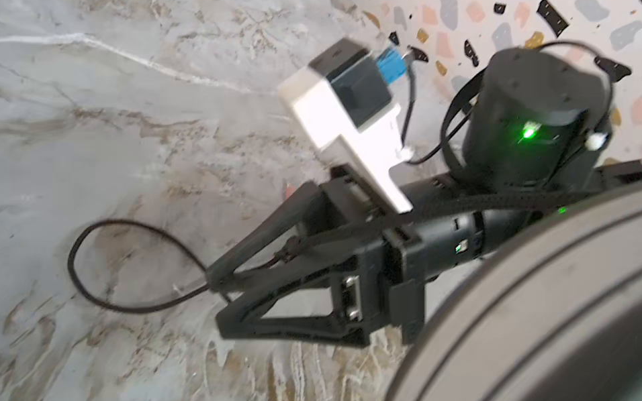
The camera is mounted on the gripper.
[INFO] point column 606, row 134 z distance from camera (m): 0.211
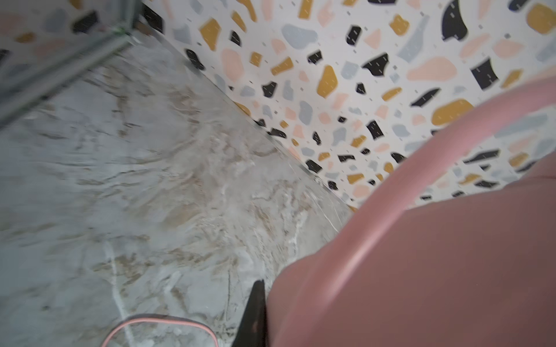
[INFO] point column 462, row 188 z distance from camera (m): 0.519
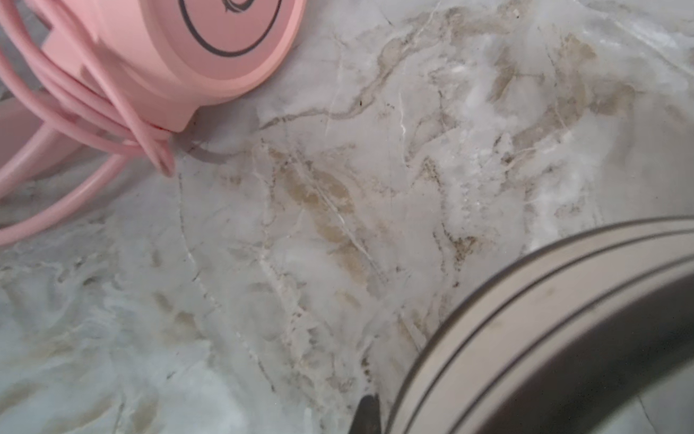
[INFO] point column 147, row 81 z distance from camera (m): 0.134
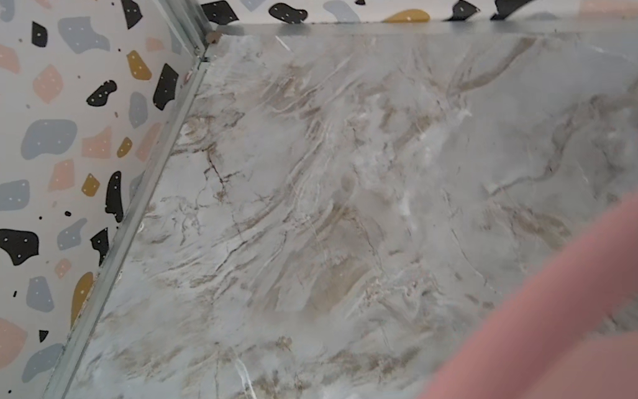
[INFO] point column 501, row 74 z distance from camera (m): 0.401
